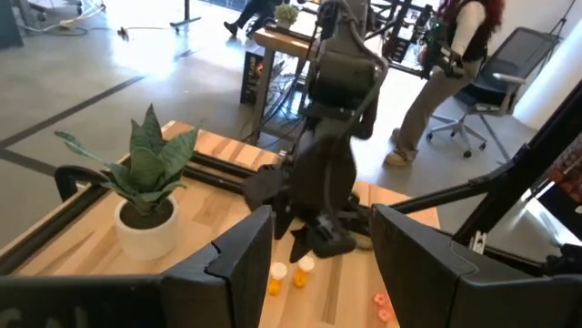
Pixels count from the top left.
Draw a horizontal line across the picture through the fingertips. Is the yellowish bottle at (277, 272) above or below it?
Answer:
below
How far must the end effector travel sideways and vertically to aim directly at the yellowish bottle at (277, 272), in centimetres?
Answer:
left by 3.7, then down by 26.1
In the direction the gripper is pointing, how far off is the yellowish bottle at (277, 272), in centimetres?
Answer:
28.5
